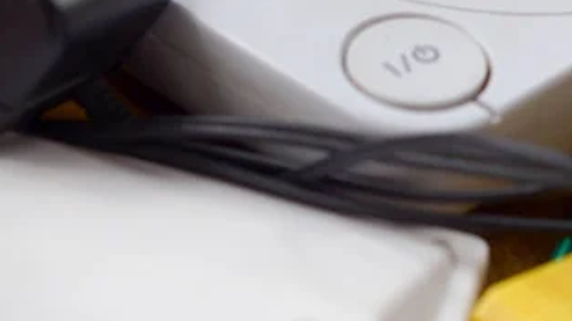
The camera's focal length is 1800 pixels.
How far is the point at [550, 99] away from the small round button seen at [417, 63]? Give it in mm. No need to be exact. Format: JSON
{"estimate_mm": 36}

Estimate how far from the lens the small round button seen at [417, 63] is. Give it in mm. No need to be exact. Format: JSON
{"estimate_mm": 458}

Kindly provide the distance between the point at [321, 22] and the point at [88, 151]. Give it in mm. No need to be exact. Format: JSON
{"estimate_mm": 69}

What's the distance from my viewpoint to the point at [424, 230]? Give it in mm. No need to be exact. Format: JSON
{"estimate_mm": 448}

Tell me how far into the scene the point at [321, 22] sits, measured from the camera. Give it in mm. No need to be exact. Format: JSON
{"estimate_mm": 465}

